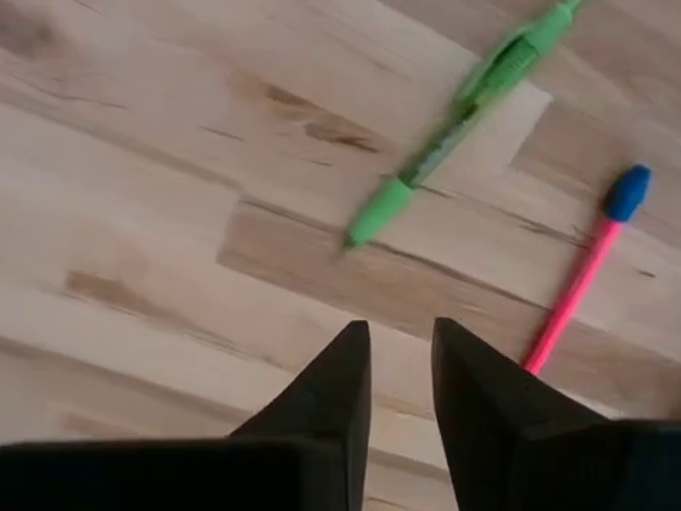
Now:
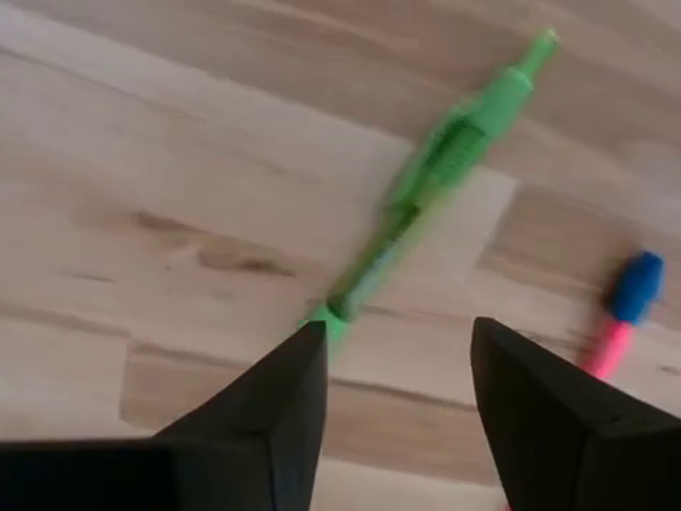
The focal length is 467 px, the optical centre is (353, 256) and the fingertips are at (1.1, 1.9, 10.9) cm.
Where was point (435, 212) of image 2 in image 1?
[487, 113]
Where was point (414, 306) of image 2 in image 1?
[461, 191]
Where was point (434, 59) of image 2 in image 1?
out of view
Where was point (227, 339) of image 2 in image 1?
[316, 199]
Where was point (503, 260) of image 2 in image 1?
[532, 159]
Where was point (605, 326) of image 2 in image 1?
[601, 227]
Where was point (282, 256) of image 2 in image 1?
[371, 135]
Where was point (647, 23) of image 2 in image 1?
out of view
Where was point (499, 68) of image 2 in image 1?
[551, 2]
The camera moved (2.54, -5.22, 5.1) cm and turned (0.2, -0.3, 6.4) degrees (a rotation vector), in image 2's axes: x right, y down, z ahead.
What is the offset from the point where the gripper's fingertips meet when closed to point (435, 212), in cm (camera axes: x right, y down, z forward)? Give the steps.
Same point in image 1: (487, 113)
Lens distortion: small
With the camera's turn undone = (487, 113) rotated by (-0.2, 0.3, -6.4) degrees = (473, 100)
Disparity in y = 100 - 212 = -112 px
Pixels from centre = 100 - 256 = -156 px
Depth = (focal length * move down - pixels from centre * move ahead) / disparity = (467 * (-5.22) - (-156) * 5.1) / (-112) = (-2437.74 - (-795.6)) / (-112) = -1642.14 / (-112) = 14.7 cm
Right of the camera = (x - centre x) * depth / focal length = (435 - 353) * 14.7 / 467 = 2.6 cm
Down from the camera = (y - centre y) * depth / focal length = (212 - 256) * 14.7 / 467 = -1.4 cm
Offset = (right, down, depth) - fingertips = (2.6, -1.4, 14.7) - (1.1, 1.9, 10.9) = (1.5, -3.3, 3.8) cm
Would the fingertips close on that exact spot? no
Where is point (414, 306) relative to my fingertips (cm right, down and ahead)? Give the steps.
Same point in image 1: (461, 191)
Lens distortion: small
With the camera's turn undone = (461, 191) rotated by (-0.2, 0.3, -6.4) degrees = (456, 181)
Disparity in y = 181 - 306 = -125 px
Pixels from centre = 181 - 256 = -75 px
Depth = (focal length * move down - pixels from centre * move ahead) / disparity = (467 * (-5.22) - (-75) * 5.1) / (-125) = (-2437.74 - (-382.5)) / (-125) = -2055.24 / (-125) = 16.4 cm
Right of the camera = (x - centre x) * depth / focal length = (414 - 353) * 16.4 / 467 = 2.1 cm
Down from the camera = (y - centre y) * depth / focal length = (306 - 256) * 16.4 / 467 = 1.8 cm
Offset = (right, down, depth) - fingertips = (2.1, 1.8, 16.4) - (1.1, 1.9, 10.9) = (1.0, -0.1, 5.5) cm
Would the fingertips close on that exact spot? no
